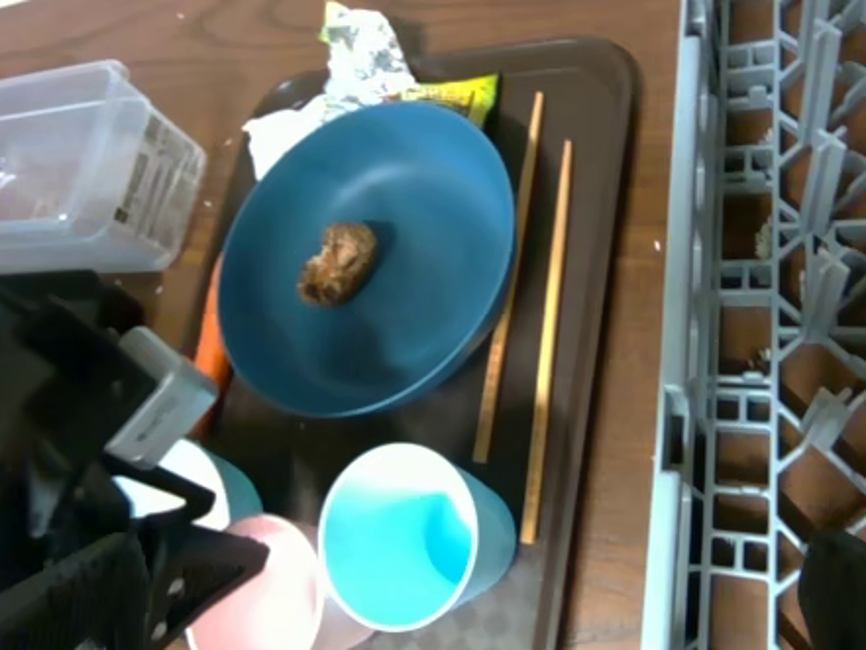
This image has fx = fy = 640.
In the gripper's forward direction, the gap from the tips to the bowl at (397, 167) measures thirty-six centimetres.
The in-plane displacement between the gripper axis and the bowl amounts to six centimetres to the left and one centimetre up.
